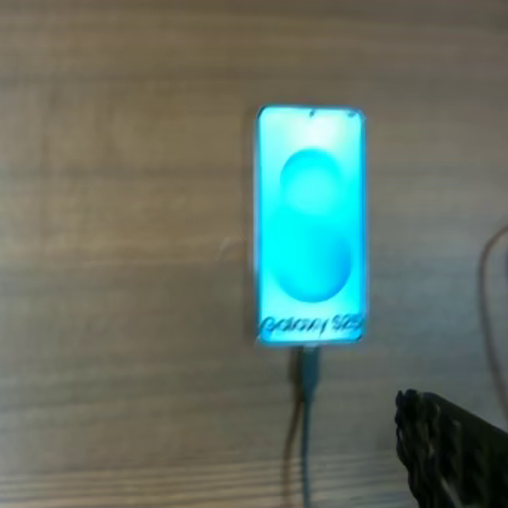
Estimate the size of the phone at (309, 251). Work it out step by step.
Physical size ≈ 14.4 cm
Edges: (309, 108), (309, 343)
Size in pixels = 343 - 108 = 235 px
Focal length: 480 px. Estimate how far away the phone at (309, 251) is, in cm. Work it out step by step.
Distance from the camera = focal length × physical size / size in pixels = 480 × 14.4 / 235 = 29.4 cm
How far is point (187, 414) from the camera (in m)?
0.287
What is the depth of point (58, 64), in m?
0.276
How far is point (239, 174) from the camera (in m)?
0.293
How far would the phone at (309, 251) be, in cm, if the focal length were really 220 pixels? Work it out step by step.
Distance from the camera = focal length × physical size / size in pixels = 220 × 14.4 / 235 = 13.5 cm
